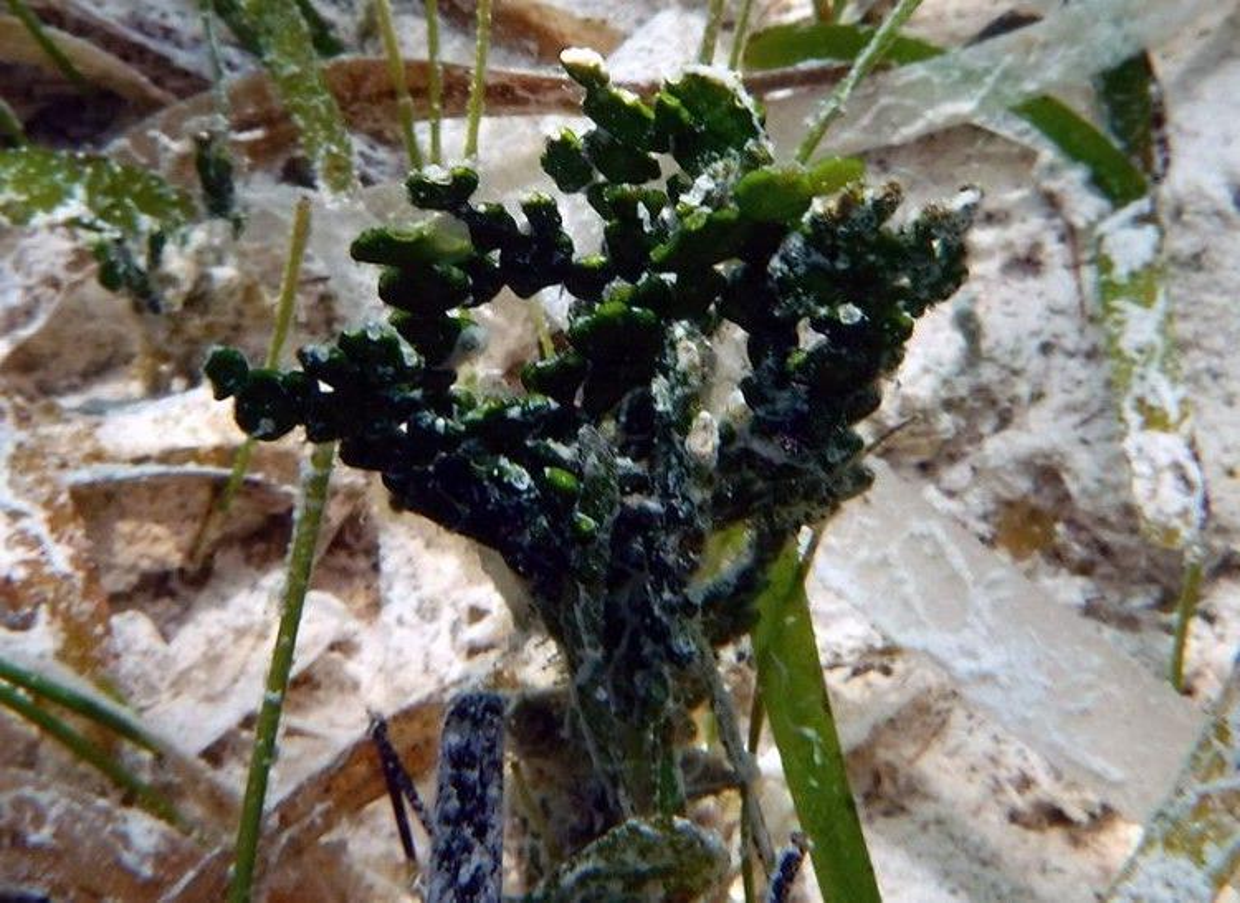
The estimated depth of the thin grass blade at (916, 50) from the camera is 25 cm.
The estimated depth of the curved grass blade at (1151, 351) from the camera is 21 cm.
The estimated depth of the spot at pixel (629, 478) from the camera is 14 cm.
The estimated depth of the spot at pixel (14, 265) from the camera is 23 cm.
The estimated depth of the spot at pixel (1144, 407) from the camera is 20 cm.
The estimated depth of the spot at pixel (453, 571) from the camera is 20 cm.
